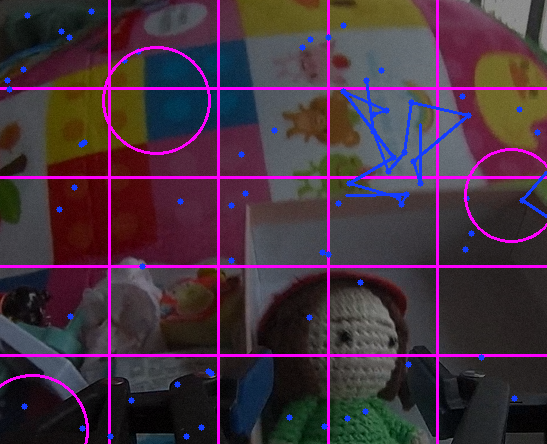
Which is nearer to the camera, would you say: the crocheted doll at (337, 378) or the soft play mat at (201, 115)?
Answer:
The crocheted doll.
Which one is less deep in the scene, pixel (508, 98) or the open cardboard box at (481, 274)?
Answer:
The open cardboard box at (481, 274).
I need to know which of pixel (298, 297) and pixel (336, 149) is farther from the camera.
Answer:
Pixel (336, 149).
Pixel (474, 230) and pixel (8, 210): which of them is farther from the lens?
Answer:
Pixel (8, 210).
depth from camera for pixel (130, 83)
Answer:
Approx. 37.4 centimetres.
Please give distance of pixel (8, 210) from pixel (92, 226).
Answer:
Approx. 9.1 centimetres.
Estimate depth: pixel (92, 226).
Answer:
Approx. 34.5 centimetres.
